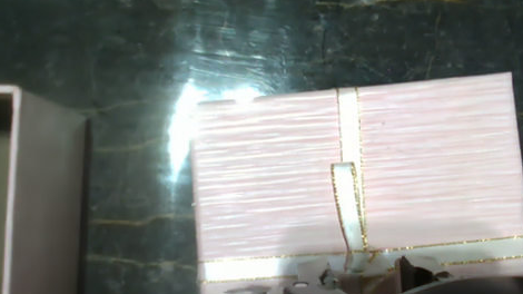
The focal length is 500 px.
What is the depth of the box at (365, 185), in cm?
22.9
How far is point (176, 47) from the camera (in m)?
0.263
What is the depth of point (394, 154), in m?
0.228
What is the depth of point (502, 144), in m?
0.232
